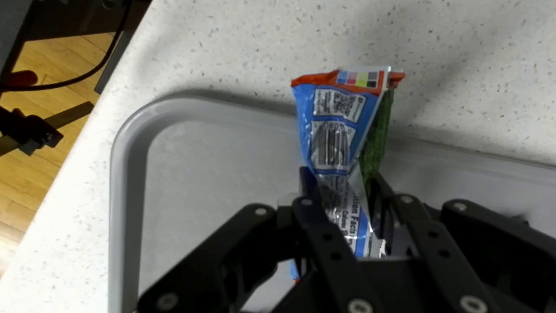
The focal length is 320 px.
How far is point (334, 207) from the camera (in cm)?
15.3
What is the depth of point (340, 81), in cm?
14.3
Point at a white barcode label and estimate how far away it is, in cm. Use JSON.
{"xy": [335, 103], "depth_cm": 14.3}
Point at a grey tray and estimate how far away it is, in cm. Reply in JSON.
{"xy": [207, 159], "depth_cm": 23.7}
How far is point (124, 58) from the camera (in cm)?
20.8
